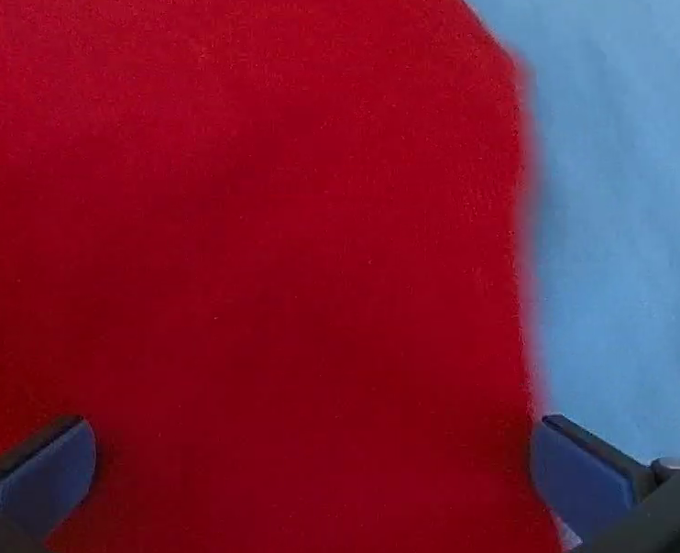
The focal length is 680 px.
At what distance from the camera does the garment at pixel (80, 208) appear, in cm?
17.7 cm
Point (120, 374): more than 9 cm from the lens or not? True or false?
true
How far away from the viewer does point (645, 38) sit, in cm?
25.8 cm
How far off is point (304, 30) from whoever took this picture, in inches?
9.2 in
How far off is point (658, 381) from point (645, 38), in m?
0.168 m
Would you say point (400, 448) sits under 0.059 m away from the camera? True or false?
false
